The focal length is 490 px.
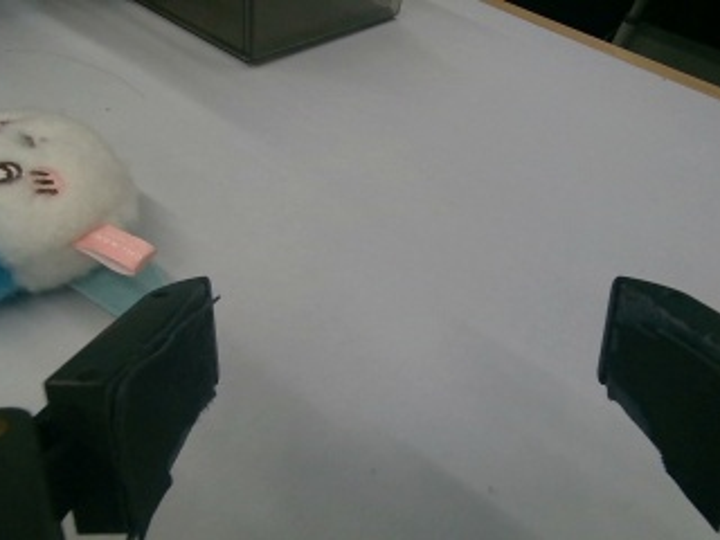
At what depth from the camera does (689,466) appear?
7.2 cm

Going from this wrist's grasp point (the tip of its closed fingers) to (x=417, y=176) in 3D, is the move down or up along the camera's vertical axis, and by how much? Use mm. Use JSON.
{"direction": "up", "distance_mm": 47}

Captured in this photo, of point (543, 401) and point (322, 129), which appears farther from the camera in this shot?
point (322, 129)

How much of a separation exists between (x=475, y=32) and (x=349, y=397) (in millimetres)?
293

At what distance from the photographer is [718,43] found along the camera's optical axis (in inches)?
44.10

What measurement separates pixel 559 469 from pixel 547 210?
0.112 meters

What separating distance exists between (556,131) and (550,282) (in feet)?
0.379

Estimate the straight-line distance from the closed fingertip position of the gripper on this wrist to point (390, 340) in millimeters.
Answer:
33

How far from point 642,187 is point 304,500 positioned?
0.207 meters

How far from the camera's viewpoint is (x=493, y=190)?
0.205m

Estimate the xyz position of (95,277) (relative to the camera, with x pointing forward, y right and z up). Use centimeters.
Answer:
(13.6, -7.3, -0.2)

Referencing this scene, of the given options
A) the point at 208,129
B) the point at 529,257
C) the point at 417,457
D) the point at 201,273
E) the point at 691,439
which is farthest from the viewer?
the point at 208,129

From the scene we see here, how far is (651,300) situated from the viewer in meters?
0.080

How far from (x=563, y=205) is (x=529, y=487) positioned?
12.7 cm

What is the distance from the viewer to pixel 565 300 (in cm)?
16.7

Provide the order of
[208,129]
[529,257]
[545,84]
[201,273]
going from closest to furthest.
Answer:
1. [201,273]
2. [529,257]
3. [208,129]
4. [545,84]

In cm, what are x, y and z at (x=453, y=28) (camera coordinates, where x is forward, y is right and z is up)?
(33.0, 6.4, 16.5)

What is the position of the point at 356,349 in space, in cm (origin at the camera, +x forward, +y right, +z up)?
(13.9, -0.1, -2.3)

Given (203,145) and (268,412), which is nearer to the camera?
(268,412)

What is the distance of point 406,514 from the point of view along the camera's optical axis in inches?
4.35

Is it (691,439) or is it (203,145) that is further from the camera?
(203,145)

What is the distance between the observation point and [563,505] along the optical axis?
11.8cm

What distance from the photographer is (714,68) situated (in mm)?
1136

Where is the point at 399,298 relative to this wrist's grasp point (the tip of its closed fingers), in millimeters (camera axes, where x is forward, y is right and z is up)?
(43, 2, 0)

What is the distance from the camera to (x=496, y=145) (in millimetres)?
231

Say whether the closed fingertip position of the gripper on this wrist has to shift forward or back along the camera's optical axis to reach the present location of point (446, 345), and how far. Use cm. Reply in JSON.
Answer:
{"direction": "forward", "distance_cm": 3.3}
